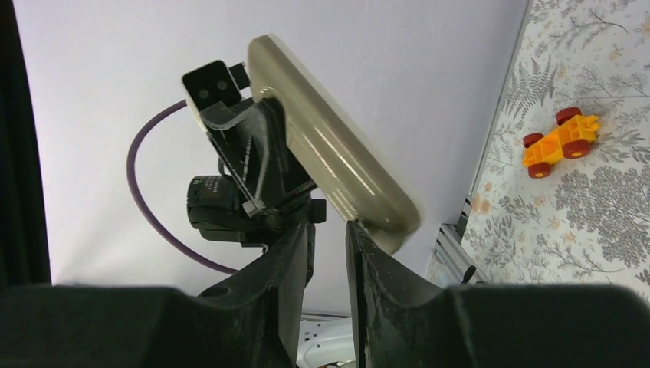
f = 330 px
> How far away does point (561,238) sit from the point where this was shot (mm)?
429mm
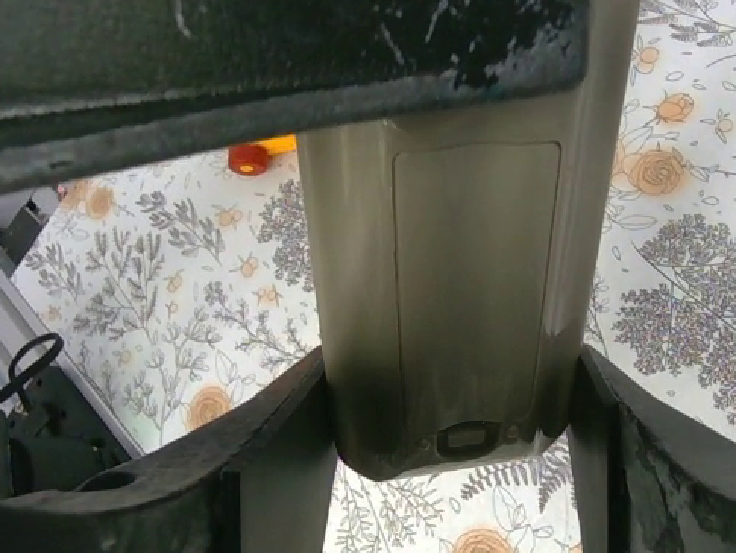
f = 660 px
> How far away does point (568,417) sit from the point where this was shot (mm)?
129mm
